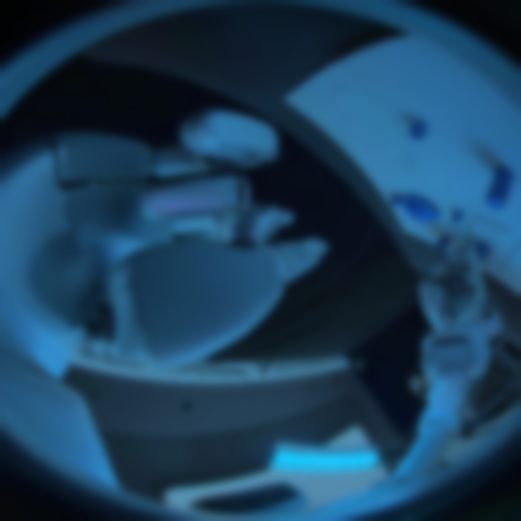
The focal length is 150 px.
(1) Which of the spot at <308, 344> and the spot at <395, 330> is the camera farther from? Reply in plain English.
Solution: The spot at <395, 330>, it's more distant.
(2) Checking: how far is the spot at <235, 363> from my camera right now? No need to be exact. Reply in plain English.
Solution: The depth is 4 feet.
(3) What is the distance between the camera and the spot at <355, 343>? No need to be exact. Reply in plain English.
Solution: About 7 feet.
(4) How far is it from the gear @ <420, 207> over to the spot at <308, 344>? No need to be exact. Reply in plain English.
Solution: I get 5 feet.
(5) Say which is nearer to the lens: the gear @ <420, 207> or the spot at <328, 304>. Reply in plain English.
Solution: It looks like the gear @ <420, 207> is nearer.
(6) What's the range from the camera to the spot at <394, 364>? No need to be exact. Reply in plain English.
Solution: Estimated at 6 feet.
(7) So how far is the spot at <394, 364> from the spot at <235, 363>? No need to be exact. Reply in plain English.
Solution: Straight line: 8 feet.
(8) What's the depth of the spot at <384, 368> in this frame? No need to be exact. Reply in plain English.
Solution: Maybe 7 feet.
